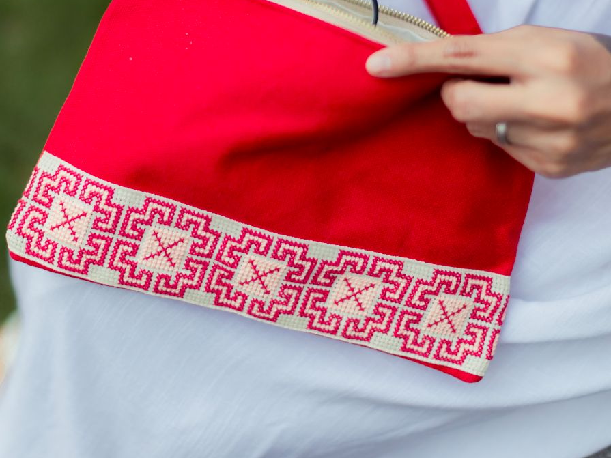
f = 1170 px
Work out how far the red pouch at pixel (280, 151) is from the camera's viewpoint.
The camera is 51.1 cm from the red pouch at pixel (280, 151).
